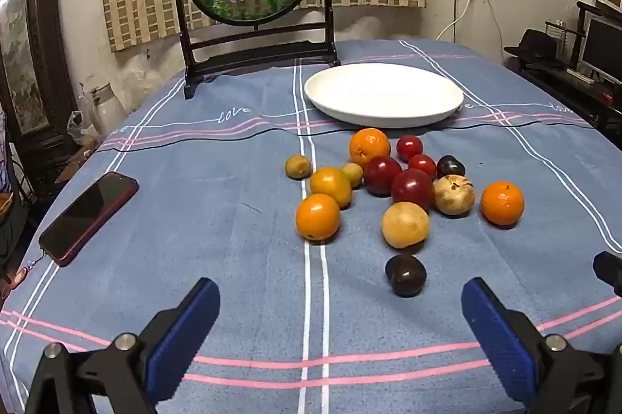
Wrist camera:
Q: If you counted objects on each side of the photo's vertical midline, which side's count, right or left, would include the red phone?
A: left
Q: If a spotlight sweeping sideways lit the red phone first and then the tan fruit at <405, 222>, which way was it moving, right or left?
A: right
